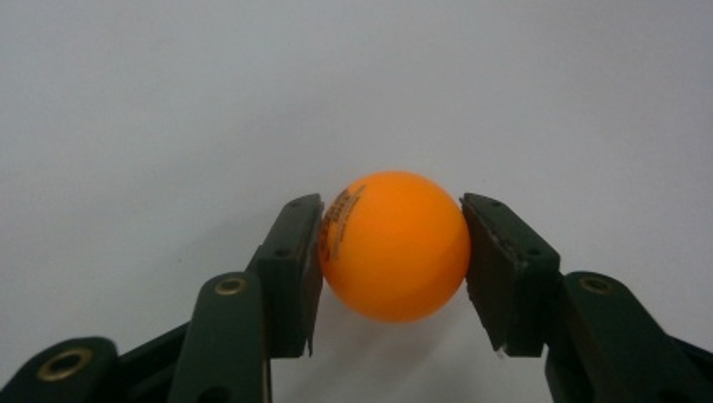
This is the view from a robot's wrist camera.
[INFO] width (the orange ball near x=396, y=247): 32 mm
